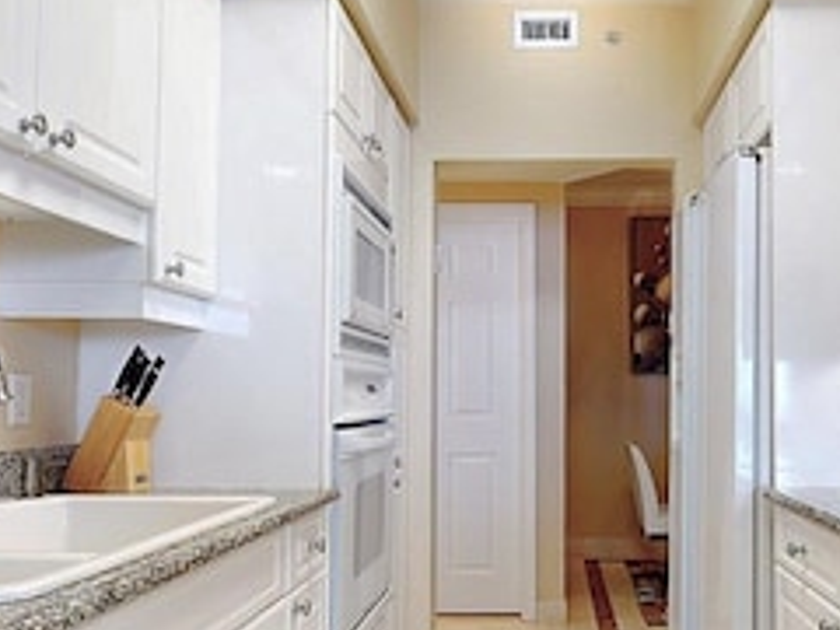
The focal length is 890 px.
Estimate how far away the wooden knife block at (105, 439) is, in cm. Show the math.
Edges: (109, 396), (109, 492)
Actual size ~ 21.7 cm
Size in pixels = 492 - 396 = 96 px
Distance = focal length * actual size / size in pixels = 890 * 21.7 / 96 = 201.2 cm
